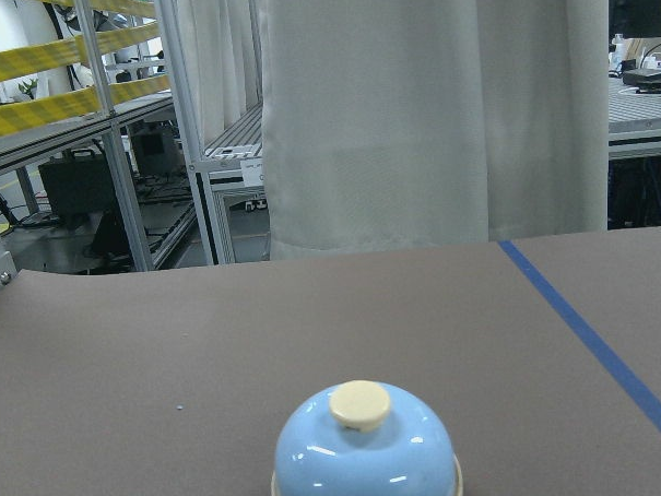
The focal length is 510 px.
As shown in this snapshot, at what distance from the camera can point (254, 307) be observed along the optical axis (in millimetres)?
324

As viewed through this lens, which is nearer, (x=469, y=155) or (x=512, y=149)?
(x=469, y=155)

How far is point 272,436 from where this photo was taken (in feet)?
0.706

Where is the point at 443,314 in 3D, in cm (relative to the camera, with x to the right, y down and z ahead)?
(6.6, 3.9, 29.4)

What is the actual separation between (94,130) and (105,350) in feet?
5.942

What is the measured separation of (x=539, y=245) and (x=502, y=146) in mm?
612

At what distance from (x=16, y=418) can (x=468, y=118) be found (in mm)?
778

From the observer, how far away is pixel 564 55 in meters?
0.836

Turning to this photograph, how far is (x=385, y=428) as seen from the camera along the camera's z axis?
15.5cm

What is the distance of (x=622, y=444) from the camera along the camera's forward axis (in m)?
0.191

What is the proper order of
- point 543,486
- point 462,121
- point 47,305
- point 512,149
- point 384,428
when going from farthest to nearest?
point 512,149 → point 462,121 → point 47,305 → point 543,486 → point 384,428

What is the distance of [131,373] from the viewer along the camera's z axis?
0.886 ft

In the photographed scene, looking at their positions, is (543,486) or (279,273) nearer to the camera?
(543,486)

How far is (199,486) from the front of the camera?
7.64 inches

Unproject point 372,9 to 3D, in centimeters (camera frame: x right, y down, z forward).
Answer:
(7.0, -40.0, 85.4)

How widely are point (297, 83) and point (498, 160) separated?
15.43 inches

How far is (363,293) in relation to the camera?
12.94 inches

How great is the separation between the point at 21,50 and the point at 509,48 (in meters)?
1.414

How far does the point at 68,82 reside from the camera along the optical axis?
6.169 ft

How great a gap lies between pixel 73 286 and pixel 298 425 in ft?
0.922

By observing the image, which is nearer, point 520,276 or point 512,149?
point 520,276

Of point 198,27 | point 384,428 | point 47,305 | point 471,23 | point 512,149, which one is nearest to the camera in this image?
point 384,428

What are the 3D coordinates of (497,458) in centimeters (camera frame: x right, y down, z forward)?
(6.4, 8.0, 19.2)
